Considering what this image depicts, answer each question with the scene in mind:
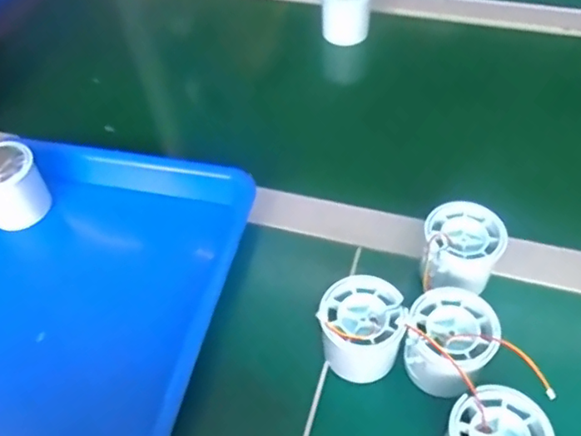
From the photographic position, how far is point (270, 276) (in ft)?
1.53

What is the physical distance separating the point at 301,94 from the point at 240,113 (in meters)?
0.13

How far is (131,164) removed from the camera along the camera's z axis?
0.50 metres

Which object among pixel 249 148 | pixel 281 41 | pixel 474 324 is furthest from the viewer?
pixel 249 148

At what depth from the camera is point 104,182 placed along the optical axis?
50.9 cm

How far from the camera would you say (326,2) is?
616 millimetres

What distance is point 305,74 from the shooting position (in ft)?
3.67

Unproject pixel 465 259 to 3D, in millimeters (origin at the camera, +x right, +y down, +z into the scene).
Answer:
(121, 28, 402)

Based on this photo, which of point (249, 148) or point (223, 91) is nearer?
point (223, 91)

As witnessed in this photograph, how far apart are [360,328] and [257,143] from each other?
846 mm

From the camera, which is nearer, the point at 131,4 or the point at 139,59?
the point at 131,4

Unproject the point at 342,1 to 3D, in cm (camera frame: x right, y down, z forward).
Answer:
(5.5, -23.0, 61.5)

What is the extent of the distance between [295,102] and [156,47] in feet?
1.10

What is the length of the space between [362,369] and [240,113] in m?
0.80

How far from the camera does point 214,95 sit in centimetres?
106.0

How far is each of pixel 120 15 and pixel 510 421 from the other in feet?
2.35

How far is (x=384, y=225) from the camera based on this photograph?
1.565 feet

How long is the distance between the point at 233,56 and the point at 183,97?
0.374ft

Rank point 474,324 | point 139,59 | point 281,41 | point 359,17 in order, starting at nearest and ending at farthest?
point 474,324, point 359,17, point 139,59, point 281,41

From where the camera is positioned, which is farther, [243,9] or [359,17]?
[243,9]

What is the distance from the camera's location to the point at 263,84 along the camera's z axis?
1.10m

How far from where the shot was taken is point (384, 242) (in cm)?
46.9

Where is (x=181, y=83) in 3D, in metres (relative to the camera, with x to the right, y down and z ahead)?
(-0.189, -0.232, 1.003)
